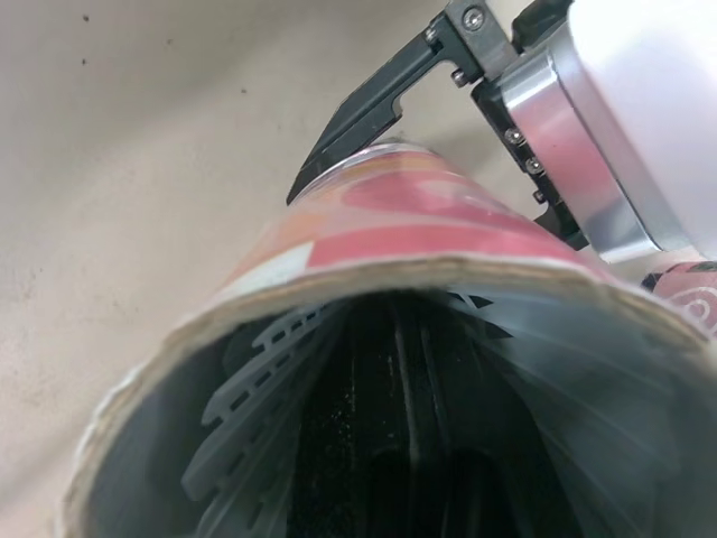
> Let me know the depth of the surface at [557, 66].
0.081 metres.
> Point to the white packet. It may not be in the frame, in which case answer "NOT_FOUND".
NOT_FOUND
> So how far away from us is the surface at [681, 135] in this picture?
0.069 metres.
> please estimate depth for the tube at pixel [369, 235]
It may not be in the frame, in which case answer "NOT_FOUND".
0.052 metres.
